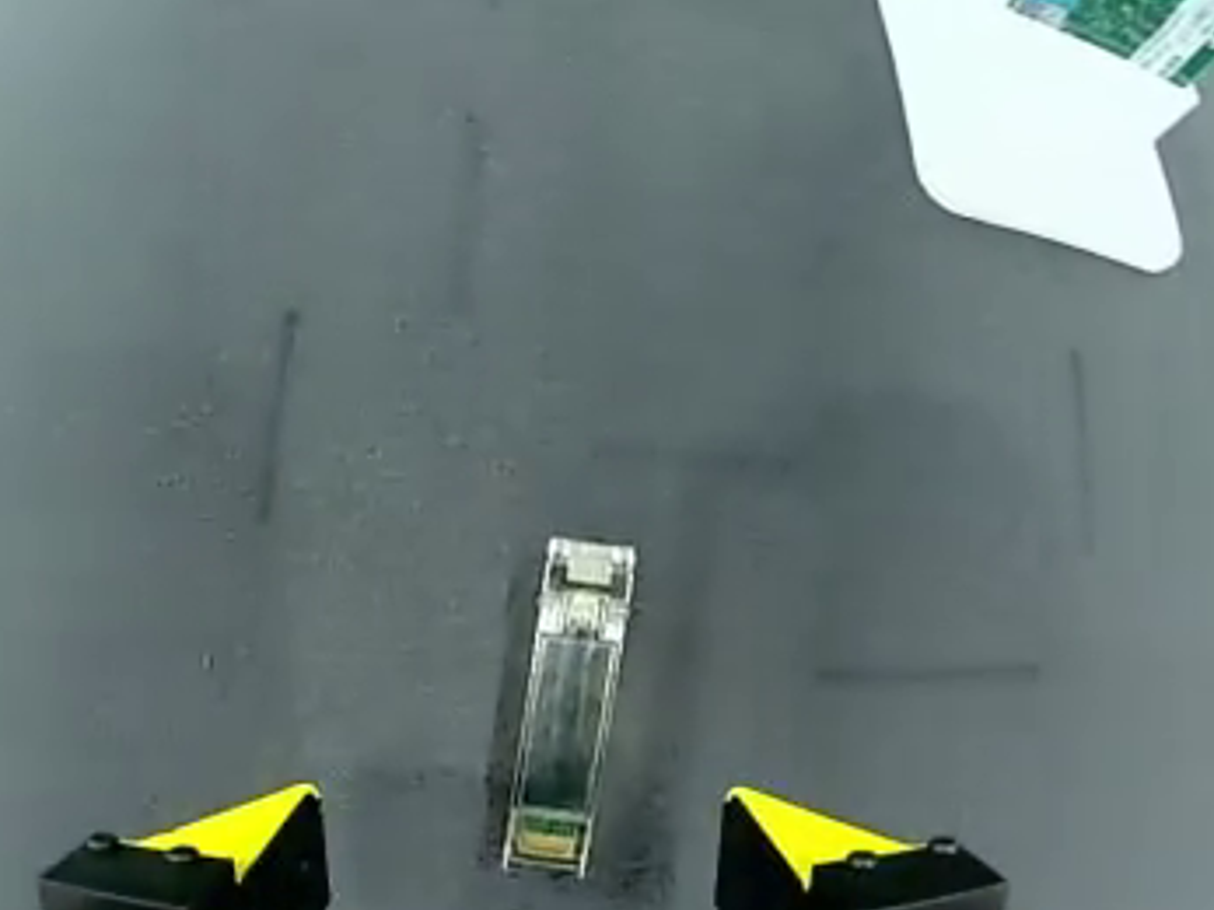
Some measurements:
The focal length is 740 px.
1. Tell me the width of the small optical module in the real world. Give it in cm.
1.5 centimetres
2. How far into the scene is the small optical module, counting from the camera, in cm?
11.7 centimetres
